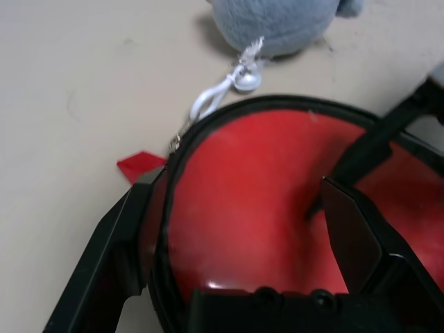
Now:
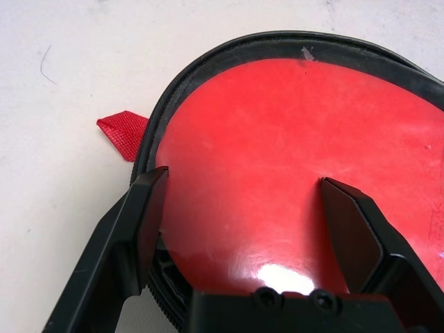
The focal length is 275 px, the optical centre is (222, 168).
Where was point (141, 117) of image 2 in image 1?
[157, 158]
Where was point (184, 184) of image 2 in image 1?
[198, 227]
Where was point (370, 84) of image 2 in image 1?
hidden
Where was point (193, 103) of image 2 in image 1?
[208, 152]
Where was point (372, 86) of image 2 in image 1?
hidden
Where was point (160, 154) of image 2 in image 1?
[177, 197]
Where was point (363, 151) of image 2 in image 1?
hidden
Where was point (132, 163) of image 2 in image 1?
hidden
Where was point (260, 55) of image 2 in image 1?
[268, 111]
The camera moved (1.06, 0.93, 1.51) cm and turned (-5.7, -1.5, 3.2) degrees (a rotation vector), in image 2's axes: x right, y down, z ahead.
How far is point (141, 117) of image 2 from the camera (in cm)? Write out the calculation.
Match in image 1: (157, 158)
Lens distortion: small
Corrected for the turn = (157, 158) rotated by (5.7, 1.5, -3.2) degrees = (163, 134)
Parallax in x = 163 - 141 = 22 px
Pixels from centre = 163 - 222 = -59 px
Depth = (focal length * move right - pixels from centre * move ahead) / parallax = (275 * 1.06 - (-59) * 1.51) / 22 = (291.5 - (-89.09)) / 22 = 380.59 / 22 = 17.3 cm
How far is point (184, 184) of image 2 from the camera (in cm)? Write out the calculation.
Match in image 1: (198, 227)
Lens distortion: small
Corrected for the turn = (198, 227) rotated by (5.7, 1.5, -3.2) degrees = (208, 200)
Parallax in x = 208 - 184 = 24 px
Pixels from centre = 208 - 222 = -14 px
Depth = (focal length * move right - pixels from centre * move ahead) / parallax = (275 * 1.06 - (-14) * 1.51) / 24 = (291.5 - (-21.14)) / 24 = 312.64 / 24 = 13.0 cm
